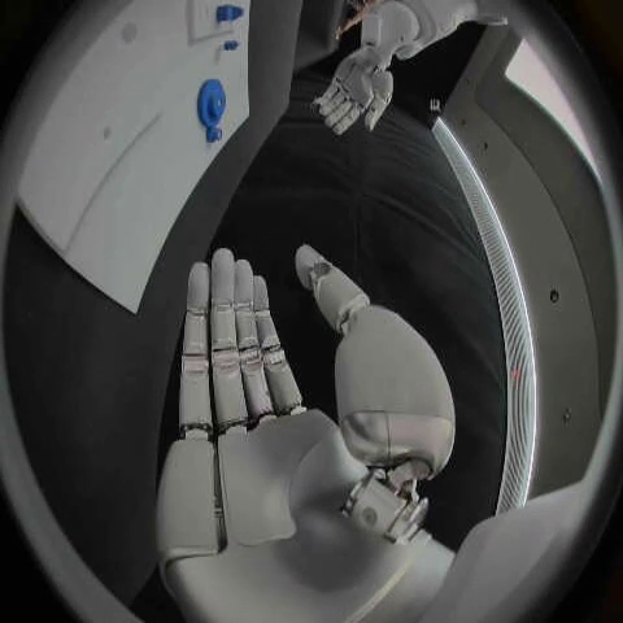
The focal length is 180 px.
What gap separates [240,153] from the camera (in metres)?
0.342

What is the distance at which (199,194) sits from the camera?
245 mm

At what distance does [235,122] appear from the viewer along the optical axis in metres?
0.258

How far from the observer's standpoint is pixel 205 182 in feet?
0.828

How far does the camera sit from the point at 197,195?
0.794ft

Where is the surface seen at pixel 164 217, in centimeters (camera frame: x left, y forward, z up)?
(19.0, 17.4, 10.0)

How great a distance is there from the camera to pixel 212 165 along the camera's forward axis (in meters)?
0.253

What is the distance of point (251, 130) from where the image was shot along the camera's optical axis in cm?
34.6

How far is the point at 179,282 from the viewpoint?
0.252 m

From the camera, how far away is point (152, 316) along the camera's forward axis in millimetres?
197
